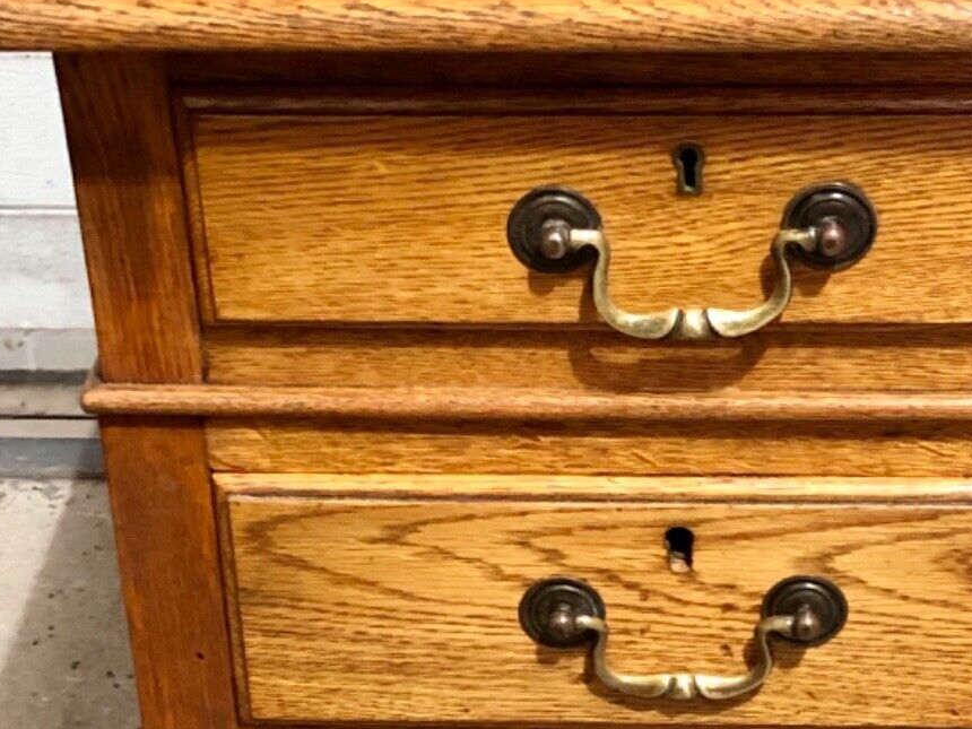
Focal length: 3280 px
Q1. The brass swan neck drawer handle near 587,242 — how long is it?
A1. 11.3 centimeters

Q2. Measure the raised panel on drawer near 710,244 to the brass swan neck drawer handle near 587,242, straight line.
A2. 4.1 centimeters

